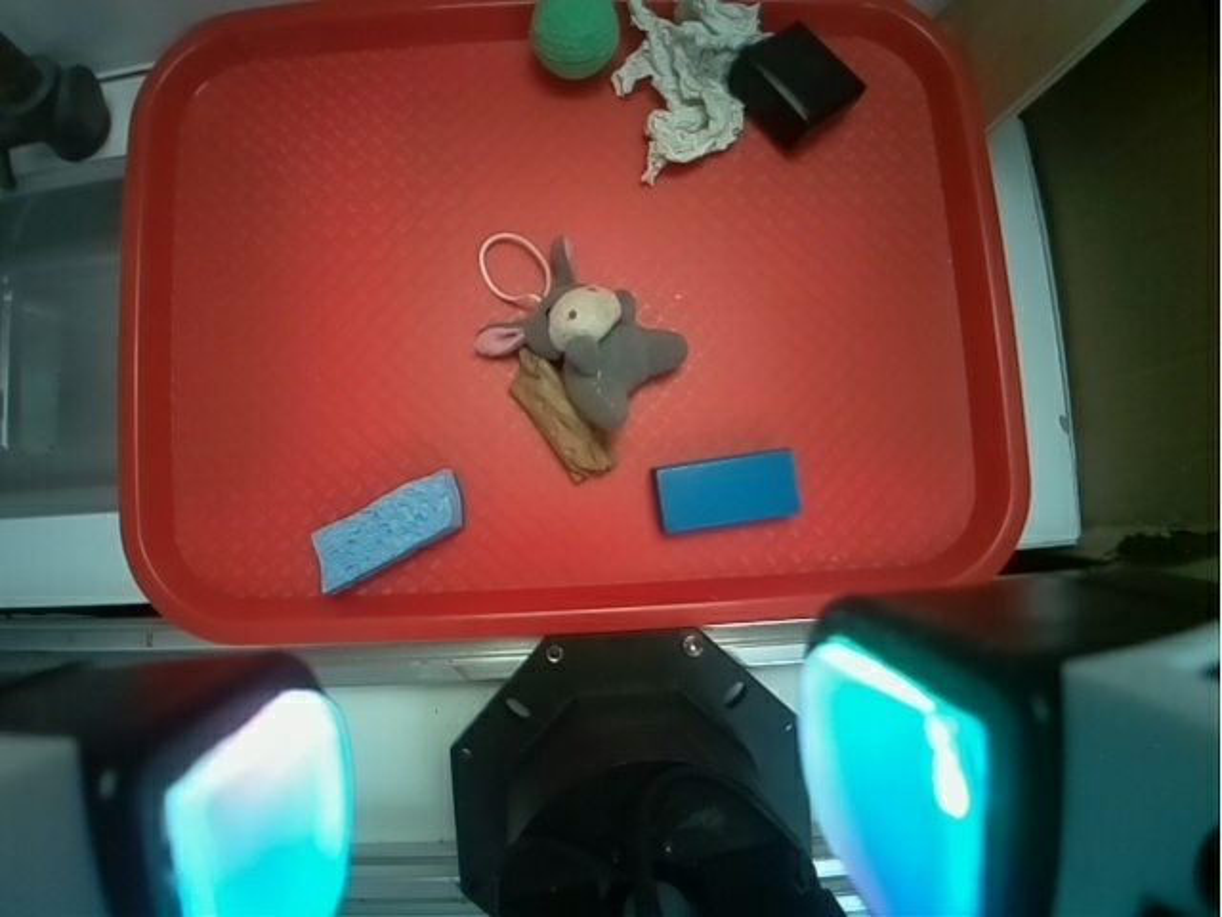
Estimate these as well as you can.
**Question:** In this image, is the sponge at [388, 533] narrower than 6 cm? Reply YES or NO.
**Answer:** YES.

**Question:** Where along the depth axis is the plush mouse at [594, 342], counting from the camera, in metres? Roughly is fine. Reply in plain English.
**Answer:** The distance between the lens and the plush mouse at [594, 342] is 0.26 m.

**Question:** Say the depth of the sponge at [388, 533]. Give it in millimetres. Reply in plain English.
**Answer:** In camera coordinates, the sponge at [388, 533] has a depth of 269 mm.

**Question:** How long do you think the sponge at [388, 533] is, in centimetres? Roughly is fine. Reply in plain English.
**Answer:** End to end, the sponge at [388, 533] spans about 7 cm.

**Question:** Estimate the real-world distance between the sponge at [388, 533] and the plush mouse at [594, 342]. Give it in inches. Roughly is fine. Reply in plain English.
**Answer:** The real-world distance between the sponge at [388, 533] and the plush mouse at [594, 342] is approximately 5 in.

